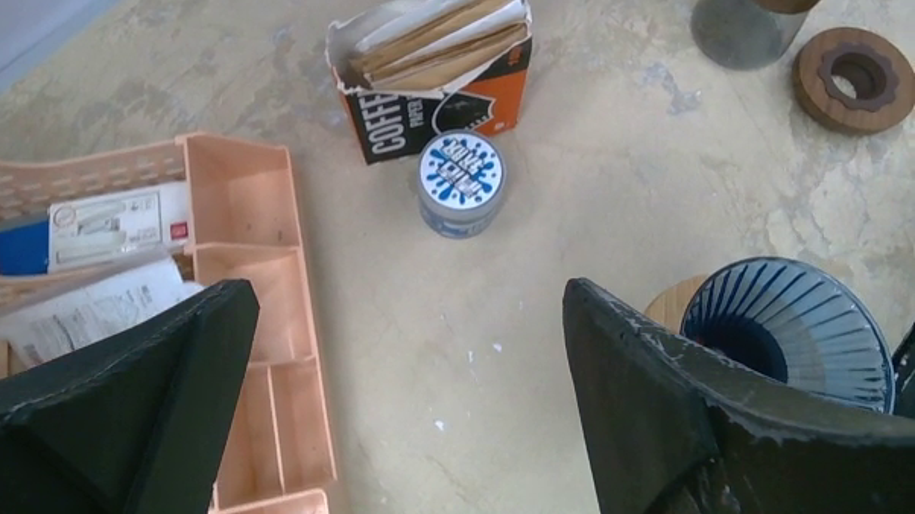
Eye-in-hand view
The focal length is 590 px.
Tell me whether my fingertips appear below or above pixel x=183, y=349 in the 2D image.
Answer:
above
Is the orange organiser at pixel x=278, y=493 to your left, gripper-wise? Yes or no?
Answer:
yes
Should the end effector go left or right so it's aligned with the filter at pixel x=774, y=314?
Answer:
right
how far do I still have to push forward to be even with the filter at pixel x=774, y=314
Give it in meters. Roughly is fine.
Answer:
~0.08 metres
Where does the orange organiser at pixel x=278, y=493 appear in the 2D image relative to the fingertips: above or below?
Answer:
below
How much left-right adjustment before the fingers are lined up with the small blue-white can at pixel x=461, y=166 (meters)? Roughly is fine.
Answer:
right 0.03 metres
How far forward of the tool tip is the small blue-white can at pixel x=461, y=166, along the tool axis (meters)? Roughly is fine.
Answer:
~0.22 metres
